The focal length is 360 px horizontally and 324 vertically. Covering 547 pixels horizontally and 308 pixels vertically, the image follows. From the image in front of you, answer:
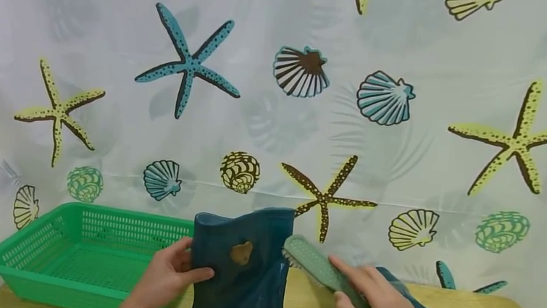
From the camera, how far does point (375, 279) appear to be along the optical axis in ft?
1.379

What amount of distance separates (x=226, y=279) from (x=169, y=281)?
94 mm

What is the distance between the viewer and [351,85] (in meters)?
0.662

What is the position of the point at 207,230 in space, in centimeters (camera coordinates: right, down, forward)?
(-8.7, 11.2, 46.4)

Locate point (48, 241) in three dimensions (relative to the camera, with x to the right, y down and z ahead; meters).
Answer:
(-0.460, 0.197, 0.671)

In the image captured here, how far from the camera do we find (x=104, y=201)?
0.775m

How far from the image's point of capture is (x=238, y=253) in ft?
1.579

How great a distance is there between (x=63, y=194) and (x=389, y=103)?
67.0 cm

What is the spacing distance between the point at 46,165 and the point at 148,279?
0.396m

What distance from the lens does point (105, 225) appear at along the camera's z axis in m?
0.764

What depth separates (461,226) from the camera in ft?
2.471

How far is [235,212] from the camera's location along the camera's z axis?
0.767 meters

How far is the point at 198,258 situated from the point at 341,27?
0.458 meters

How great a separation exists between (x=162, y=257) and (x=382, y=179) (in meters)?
0.448

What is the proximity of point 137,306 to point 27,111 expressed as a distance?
435 millimetres

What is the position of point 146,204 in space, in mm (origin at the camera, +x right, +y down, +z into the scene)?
(-287, 126, 782)

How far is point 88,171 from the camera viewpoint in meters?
0.737

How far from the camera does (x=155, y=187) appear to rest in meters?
0.768
